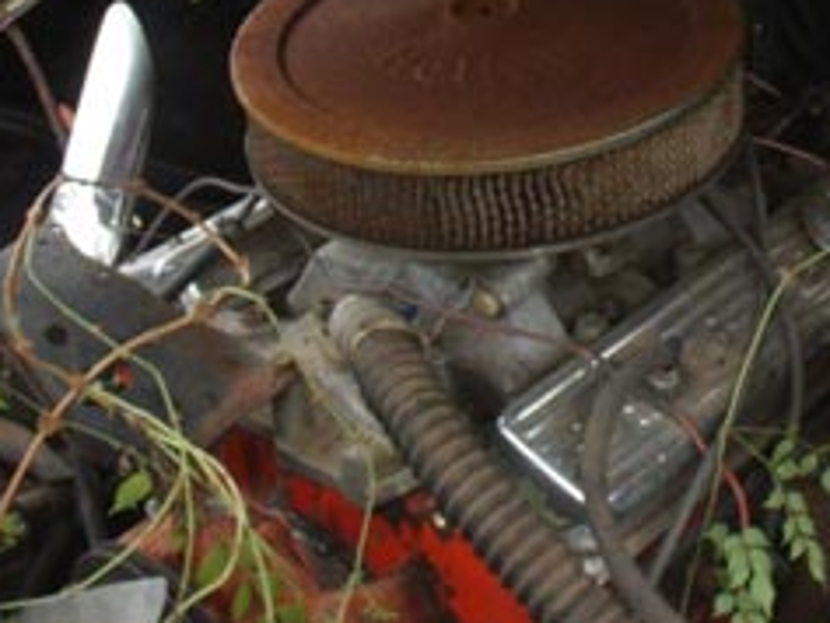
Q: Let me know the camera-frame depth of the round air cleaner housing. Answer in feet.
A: 5.0
